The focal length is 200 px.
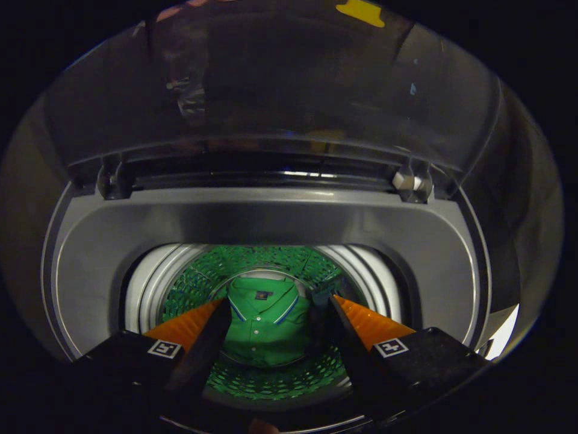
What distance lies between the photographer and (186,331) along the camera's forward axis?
8.6 cm

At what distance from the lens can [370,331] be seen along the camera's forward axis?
9.0cm

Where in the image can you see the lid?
[264,84]

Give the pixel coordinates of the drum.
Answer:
(180, 283)

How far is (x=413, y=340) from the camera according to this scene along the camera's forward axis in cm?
6.4

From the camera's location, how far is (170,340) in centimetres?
7.1

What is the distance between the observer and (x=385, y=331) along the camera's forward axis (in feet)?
0.28

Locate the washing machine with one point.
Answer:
(264, 220)

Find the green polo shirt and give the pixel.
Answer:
[268,328]
